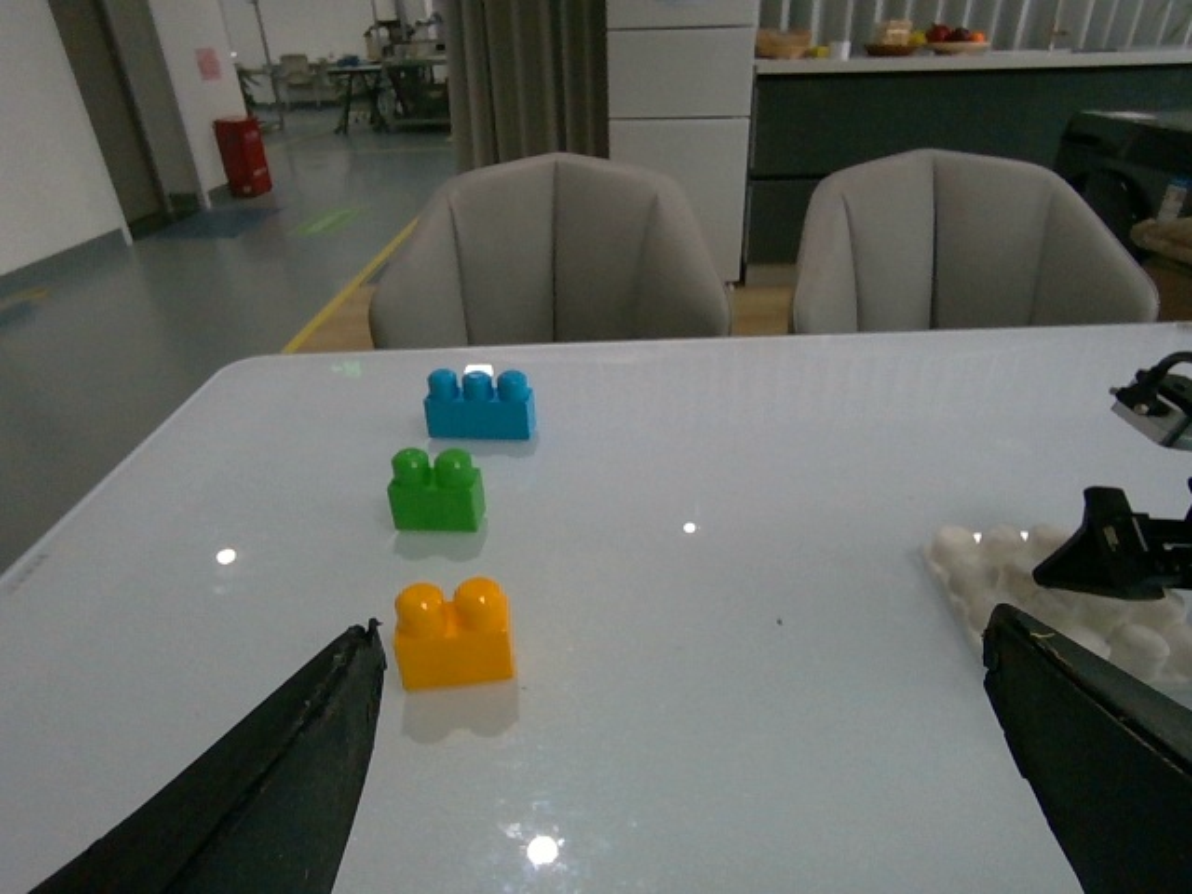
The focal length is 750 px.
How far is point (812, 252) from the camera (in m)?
1.04
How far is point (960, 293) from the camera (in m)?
1.11
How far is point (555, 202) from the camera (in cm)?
102.1
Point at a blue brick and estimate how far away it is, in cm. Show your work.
Pixel: (481, 410)
Edge pixels: (425, 403), (533, 406)
Apparent size = √((533 − 425)² + (406 − 403)²) = 108 px
Real size ≈ 9.8 cm
Depth = focal length × real size ÷ apparent size = 750 × 9.8 ÷ 108 = 68.1 cm
